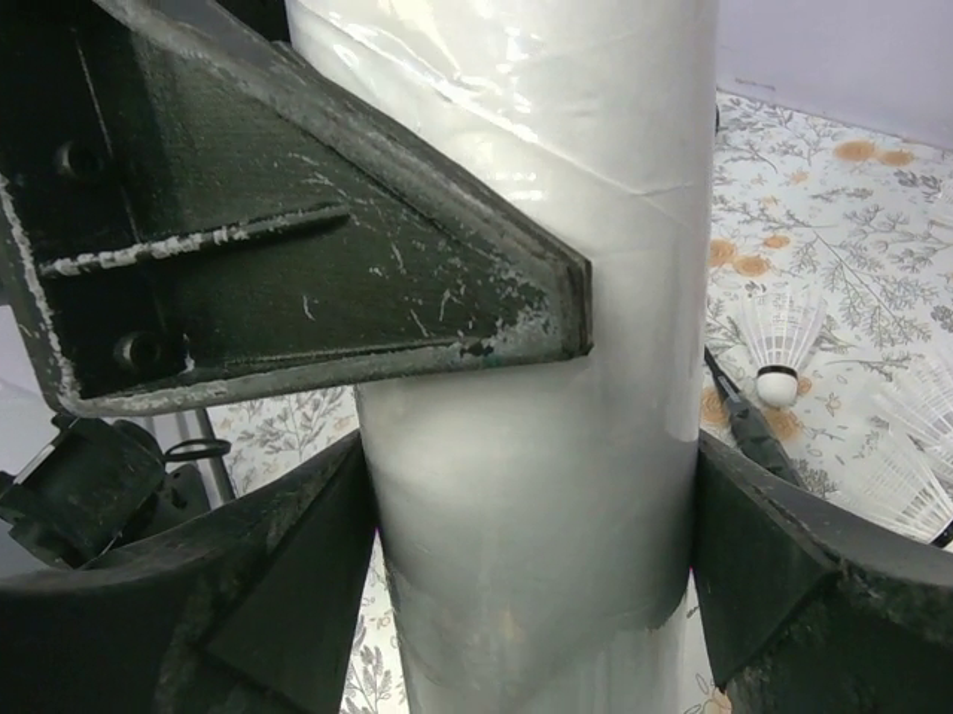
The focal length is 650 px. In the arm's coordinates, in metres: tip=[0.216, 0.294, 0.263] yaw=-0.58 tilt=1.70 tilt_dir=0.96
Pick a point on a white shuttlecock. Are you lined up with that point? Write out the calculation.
White shuttlecock: pixel (778, 313)
Where the gripper would land if lowered straight down: (528, 443)
Offset right in the picture ≈ 0.133 m
Offset up in the picture ≈ 0.307 m
Picture right, in the arm's axes = (cos(yaw), sin(yaw)) = (cos(-0.58), sin(-0.58)) = (0.836, -0.548)
Picture up, in the arm's axes = (-sin(yaw), cos(yaw)) = (0.548, 0.836)
Move = offset right × picture right + offset up × picture up = 0.133 × (0.836, -0.548) + 0.307 × (0.548, 0.836) = (0.279, 0.184) m
Target = tip + move = (0.216, 0.294) + (0.279, 0.184) = (0.495, 0.478) m
Length of the move = √(0.279² + 0.184²) = 0.334 m
Lined up (within 0.02 m)? 0.334 ≥ 0.02, so no
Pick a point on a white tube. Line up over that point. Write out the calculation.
White tube: pixel (532, 460)
Where the gripper would land if lowered straight down: (528, 443)
Offset right in the picture ≈ 0.011 m
Offset up in the picture ≈ -0.035 m
Picture right, in the arm's axes = (cos(yaw), sin(yaw)) = (cos(-0.58), sin(-0.58)) = (0.836, -0.548)
Picture up, in the arm's axes = (-sin(yaw), cos(yaw)) = (0.548, 0.836)
Move = offset right × picture right + offset up × picture up = 0.011 × (0.836, -0.548) + (-0.035) × (0.548, 0.836) = (-0.010, -0.035) m
Target = tip + move = (0.216, 0.294) + (-0.010, -0.035) = (0.206, 0.259) m
Length of the move = √((-0.010)² + (-0.035)²) = 0.036 m
Lined up before the move (within 0.02 m)? 0.036 ≥ 0.02, so no
